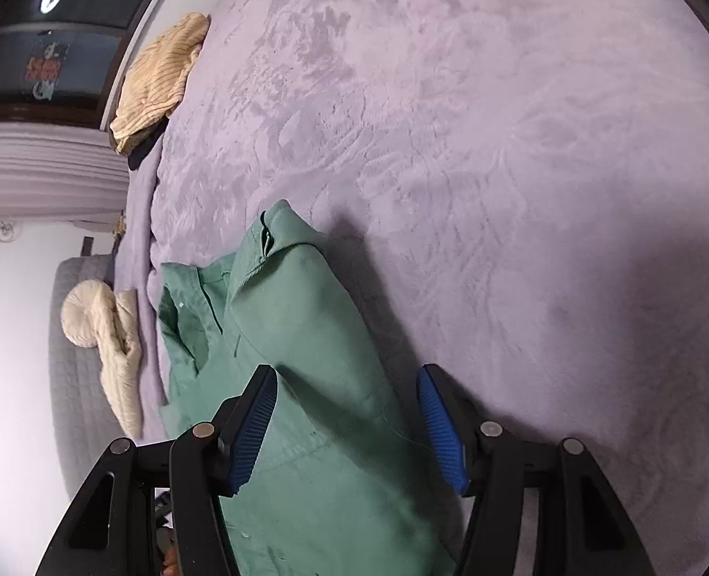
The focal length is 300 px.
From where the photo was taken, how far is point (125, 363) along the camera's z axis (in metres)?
0.453

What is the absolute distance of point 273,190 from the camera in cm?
18.6

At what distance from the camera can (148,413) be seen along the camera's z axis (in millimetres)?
481

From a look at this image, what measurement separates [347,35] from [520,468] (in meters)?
0.236

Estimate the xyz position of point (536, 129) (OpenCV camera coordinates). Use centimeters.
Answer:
(6.0, -5.2, 7.5)

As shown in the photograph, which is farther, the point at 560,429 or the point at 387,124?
the point at 387,124

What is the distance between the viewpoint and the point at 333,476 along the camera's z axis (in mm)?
138

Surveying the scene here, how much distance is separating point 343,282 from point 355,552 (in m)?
0.150

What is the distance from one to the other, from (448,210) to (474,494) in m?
0.093

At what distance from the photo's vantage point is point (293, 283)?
0.120 metres

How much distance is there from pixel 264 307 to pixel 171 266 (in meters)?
0.209

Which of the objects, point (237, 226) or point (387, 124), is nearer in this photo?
point (387, 124)

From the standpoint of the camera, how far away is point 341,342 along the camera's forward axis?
11.2cm

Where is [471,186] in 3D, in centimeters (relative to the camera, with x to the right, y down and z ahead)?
(4.2, -3.6, 9.6)

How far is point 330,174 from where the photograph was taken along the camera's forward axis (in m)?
0.151

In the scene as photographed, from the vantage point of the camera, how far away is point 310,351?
0.116 m

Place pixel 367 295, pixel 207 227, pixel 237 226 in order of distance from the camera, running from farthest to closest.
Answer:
pixel 207 227 → pixel 237 226 → pixel 367 295
